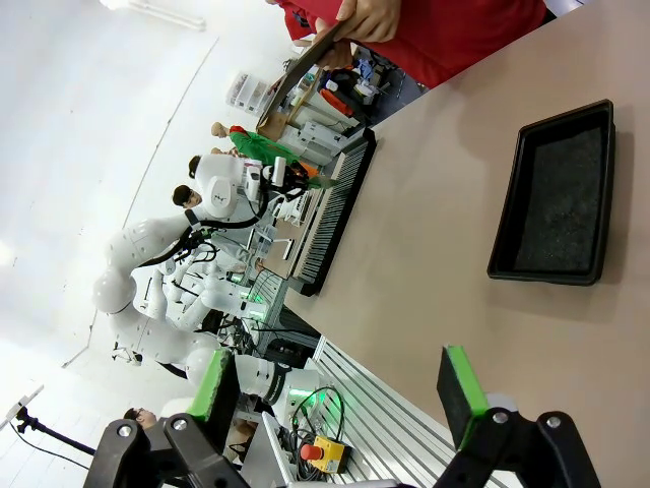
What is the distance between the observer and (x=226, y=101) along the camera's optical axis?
5030 mm

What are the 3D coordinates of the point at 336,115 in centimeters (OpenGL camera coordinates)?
(13.9, 190.9, -481.7)

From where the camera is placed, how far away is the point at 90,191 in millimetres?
4544

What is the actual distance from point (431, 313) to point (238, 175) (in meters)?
0.701

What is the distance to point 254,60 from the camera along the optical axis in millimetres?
5024

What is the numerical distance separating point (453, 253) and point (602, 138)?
25.7 centimetres

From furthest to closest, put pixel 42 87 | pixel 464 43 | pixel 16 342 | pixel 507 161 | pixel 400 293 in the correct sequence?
pixel 42 87 → pixel 16 342 → pixel 464 43 → pixel 400 293 → pixel 507 161

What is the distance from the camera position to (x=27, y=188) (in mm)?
4101

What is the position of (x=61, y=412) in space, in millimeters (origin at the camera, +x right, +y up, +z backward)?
(-2764, -1654, -2826)

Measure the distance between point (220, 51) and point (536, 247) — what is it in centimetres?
575.7

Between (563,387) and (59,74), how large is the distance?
6482 mm

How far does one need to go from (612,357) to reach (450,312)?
9.27 inches

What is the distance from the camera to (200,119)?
196.83 inches

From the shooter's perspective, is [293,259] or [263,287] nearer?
[293,259]

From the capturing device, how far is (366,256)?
0.754 m

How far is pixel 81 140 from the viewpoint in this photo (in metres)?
4.401

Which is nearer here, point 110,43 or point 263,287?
point 263,287

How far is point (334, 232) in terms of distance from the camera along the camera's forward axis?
94.1 cm

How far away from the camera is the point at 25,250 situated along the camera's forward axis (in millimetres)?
4153

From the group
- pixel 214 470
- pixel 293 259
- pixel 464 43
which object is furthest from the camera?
pixel 293 259

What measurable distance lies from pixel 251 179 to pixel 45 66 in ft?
19.207

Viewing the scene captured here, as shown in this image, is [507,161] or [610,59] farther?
[507,161]

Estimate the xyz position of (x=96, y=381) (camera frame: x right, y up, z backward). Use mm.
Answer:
(-2938, -1640, -3825)
